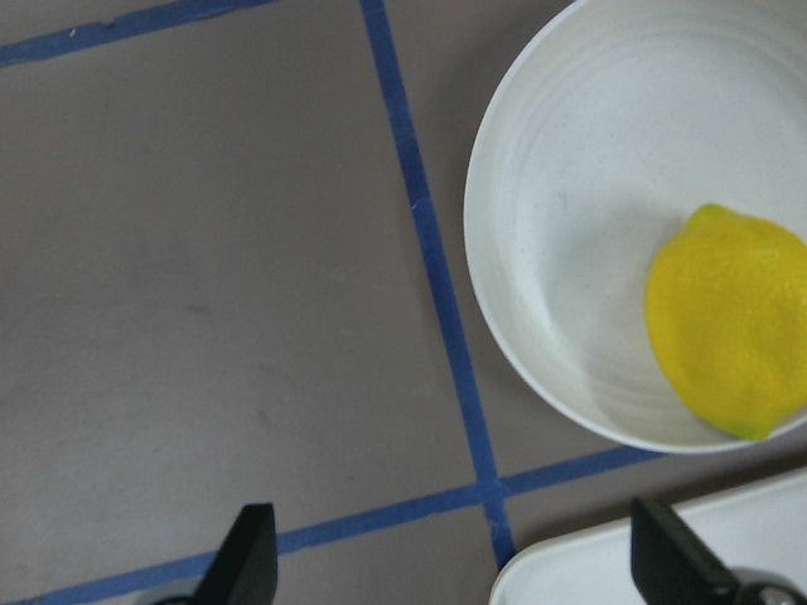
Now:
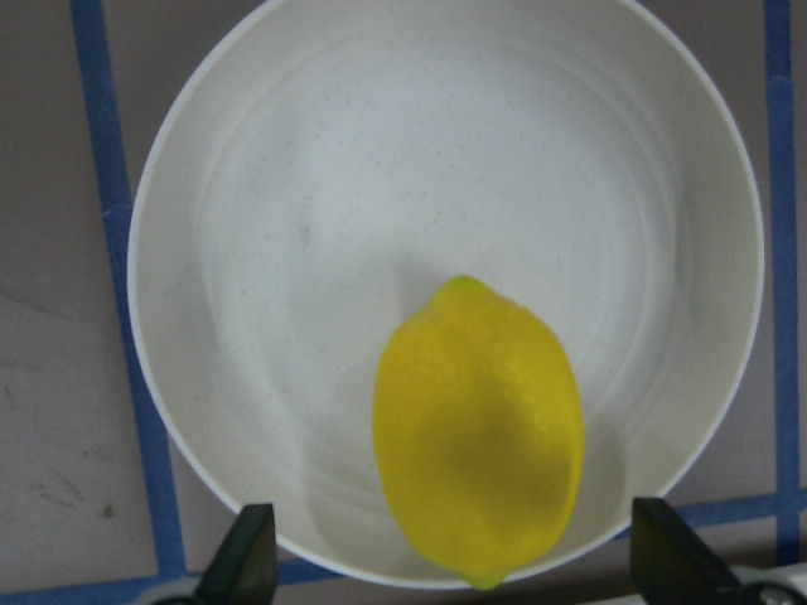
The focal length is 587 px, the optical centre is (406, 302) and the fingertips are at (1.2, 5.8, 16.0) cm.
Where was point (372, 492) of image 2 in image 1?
[640, 391]
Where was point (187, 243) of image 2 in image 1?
[486, 217]
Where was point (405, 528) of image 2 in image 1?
[689, 402]
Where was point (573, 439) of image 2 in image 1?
out of view
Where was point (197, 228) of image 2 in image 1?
[490, 205]
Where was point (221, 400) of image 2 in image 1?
[521, 332]
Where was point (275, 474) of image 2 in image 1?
[568, 384]
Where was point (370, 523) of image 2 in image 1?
[644, 414]
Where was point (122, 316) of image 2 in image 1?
[434, 283]
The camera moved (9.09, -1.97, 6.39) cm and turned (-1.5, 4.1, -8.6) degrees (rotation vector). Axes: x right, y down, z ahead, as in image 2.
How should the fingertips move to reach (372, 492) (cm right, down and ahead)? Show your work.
In image 1: (640, 391)
Lens distortion: small
With the camera's turn undone = (640, 391) rotated by (1.5, -4.1, 8.6) degrees = (578, 403)
Shift in x = 578 - 372 = 206 px
Pixels from centre = 578 - 406 = 172 px
Depth = (focal length * move right - pixels from centre * move ahead) / shift = (587 * 9.09 - 172 * 6.39) / 206 = (5335.83 - 1099.08) / 206 = 4236.75 / 206 = 20.6 cm
Right of the camera = (x - centre x) * depth / focal length = (372 - 406) * 20.6 / 587 = -1.2 cm
Down from the camera = (y - centre y) * depth / focal length = (492 - 302) * 20.6 / 587 = 6.7 cm
From the fingertips = (right, down, depth) - fingertips = (-1.2, 6.7, 20.6) - (1.2, 5.8, 16.0) = (-2.4, 0.9, 4.6) cm
Is that point where the fingertips would close? no
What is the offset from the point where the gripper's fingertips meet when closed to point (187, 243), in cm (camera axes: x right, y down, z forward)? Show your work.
In image 1: (486, 217)
Lens distortion: small
With the camera's turn undone = (486, 217) rotated by (1.5, -4.1, 8.6) degrees = (457, 212)
Shift in x = 457 - 187 = 270 px
Pixels from centre = 457 - 406 = 51 px
Depth = (focal length * move right - pixels from centre * move ahead) / shift = (587 * 9.09 - 51 * 6.39) / 270 = (5335.83 - 325.89) / 270 = 5009.94 / 270 = 18.6 cm
Right of the camera = (x - centre x) * depth / focal length = (187 - 406) * 18.6 / 587 = -6.9 cm
Down from the camera = (y - centre y) * depth / focal length = (243 - 302) * 18.6 / 587 = -1.9 cm
From the fingertips = (right, down, depth) - fingertips = (-6.9, -1.9, 18.6) - (1.2, 5.8, 16.0) = (-8.1, -7.7, 2.6) cm
Is that point where the fingertips would close? no
